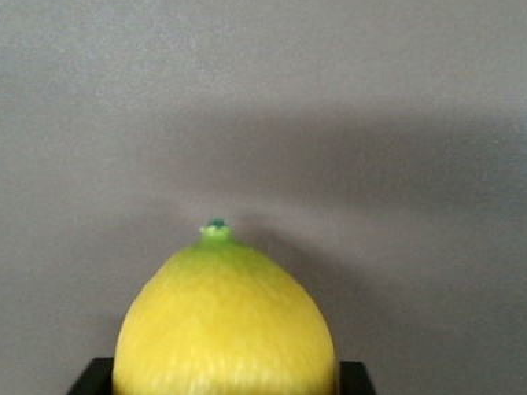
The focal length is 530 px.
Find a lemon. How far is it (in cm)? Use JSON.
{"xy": [224, 366], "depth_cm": 12.3}
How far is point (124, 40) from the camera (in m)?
0.176
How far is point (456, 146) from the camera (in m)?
0.177
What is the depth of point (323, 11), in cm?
17.2
